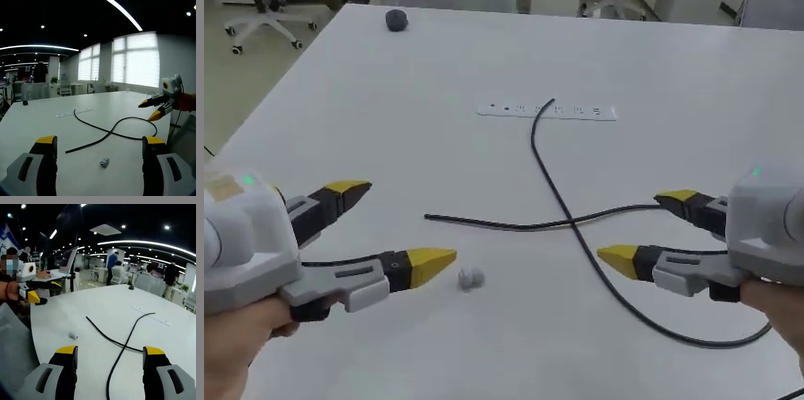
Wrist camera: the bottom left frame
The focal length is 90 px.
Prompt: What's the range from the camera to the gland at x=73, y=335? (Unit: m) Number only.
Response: 0.299

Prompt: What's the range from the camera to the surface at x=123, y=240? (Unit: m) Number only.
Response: 3.592

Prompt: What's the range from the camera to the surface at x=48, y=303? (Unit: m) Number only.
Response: 0.511

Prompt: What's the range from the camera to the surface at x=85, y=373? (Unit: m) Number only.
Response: 0.173

